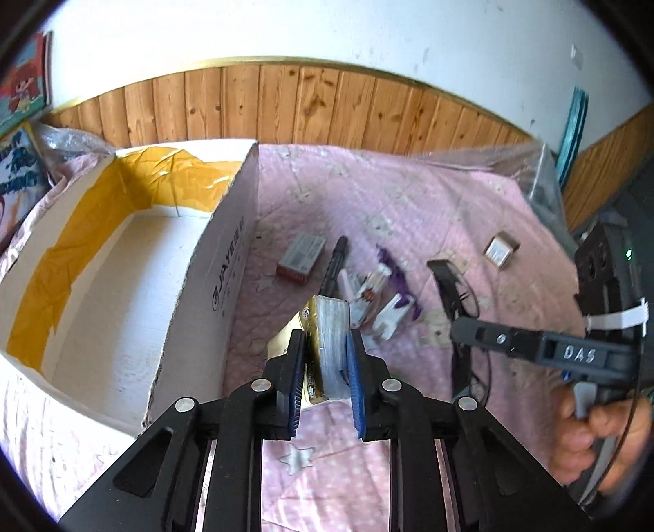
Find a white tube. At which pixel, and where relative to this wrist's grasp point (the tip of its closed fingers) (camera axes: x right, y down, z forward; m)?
[368, 295], offset (0.044, -0.012, 0.115)

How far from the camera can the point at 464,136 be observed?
23.54 inches

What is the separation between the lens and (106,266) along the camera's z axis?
247 millimetres

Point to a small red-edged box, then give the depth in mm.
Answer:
(302, 258), 289 mm

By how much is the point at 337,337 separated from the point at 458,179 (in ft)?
2.23

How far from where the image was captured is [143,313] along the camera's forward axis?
0.22 meters

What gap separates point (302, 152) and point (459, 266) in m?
0.42

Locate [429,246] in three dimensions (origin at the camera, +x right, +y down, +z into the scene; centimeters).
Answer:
(16.4, -4.0, 36.6)

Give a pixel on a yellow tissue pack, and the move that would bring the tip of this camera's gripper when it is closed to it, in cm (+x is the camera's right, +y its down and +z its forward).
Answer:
[327,344], offset (0.2, -0.1, -1.7)

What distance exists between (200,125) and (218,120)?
5.0 centimetres

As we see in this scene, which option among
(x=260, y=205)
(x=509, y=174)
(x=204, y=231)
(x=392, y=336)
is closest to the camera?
(x=204, y=231)

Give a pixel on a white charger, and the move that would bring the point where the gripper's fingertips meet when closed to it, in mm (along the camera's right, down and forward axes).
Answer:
(392,315), offset (67, 7, 104)

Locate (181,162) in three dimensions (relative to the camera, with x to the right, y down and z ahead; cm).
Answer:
(-18.8, -14.4, 27.2)

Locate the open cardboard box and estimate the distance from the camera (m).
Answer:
(122, 287), 0.234 m

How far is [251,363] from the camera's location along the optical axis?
21.1 cm

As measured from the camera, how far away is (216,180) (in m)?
0.30

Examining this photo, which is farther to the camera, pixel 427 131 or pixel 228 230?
pixel 427 131

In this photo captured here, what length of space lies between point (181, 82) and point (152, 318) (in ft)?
1.79

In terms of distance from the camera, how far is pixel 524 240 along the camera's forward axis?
447 mm

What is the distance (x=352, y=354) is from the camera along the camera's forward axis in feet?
0.33

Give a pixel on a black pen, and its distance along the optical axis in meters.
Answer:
(335, 262), 0.299 meters

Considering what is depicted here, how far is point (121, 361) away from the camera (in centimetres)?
17.8

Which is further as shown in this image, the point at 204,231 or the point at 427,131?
the point at 427,131
